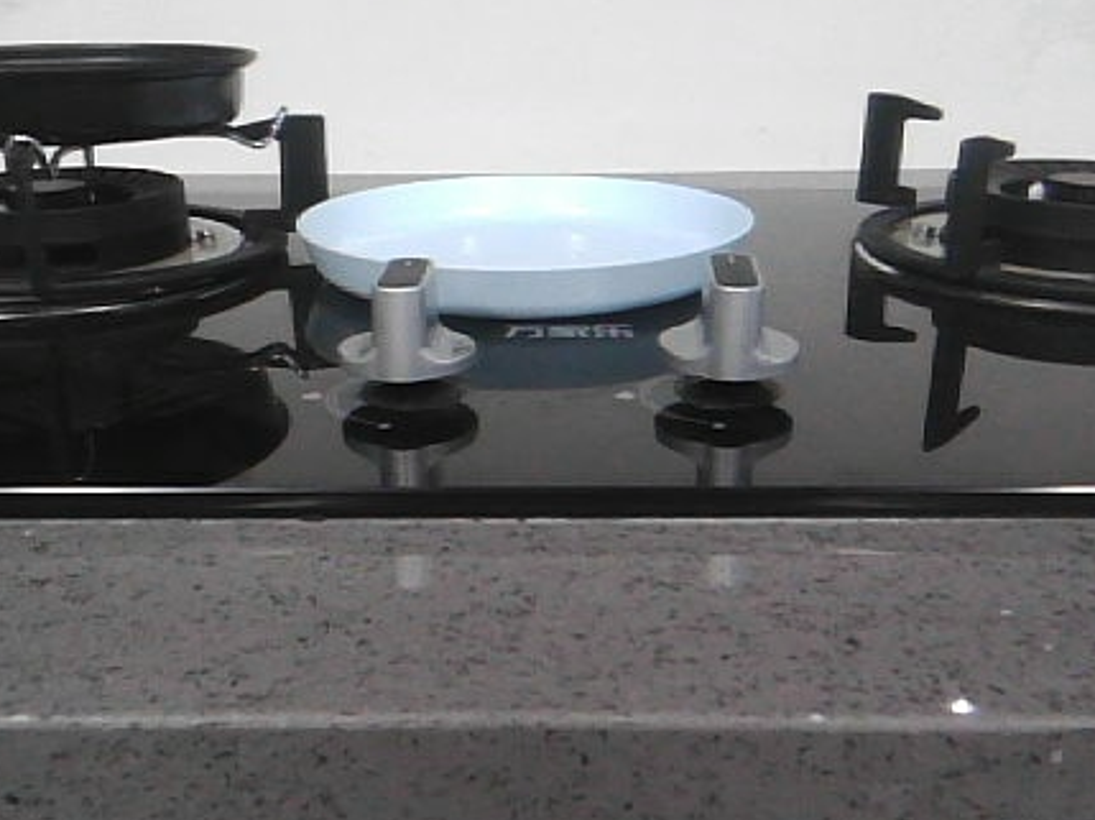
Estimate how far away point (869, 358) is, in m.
0.824
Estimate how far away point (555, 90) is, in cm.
76.9
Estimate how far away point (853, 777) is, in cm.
23.8
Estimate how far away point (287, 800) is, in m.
0.242
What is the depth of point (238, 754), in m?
0.238
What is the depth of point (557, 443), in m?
0.859
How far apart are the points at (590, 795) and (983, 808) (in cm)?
7.5
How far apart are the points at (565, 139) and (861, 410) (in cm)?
26.3
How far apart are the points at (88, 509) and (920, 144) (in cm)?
62.5
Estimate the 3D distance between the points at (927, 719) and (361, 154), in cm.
63.9
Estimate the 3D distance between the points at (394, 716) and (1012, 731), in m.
0.115
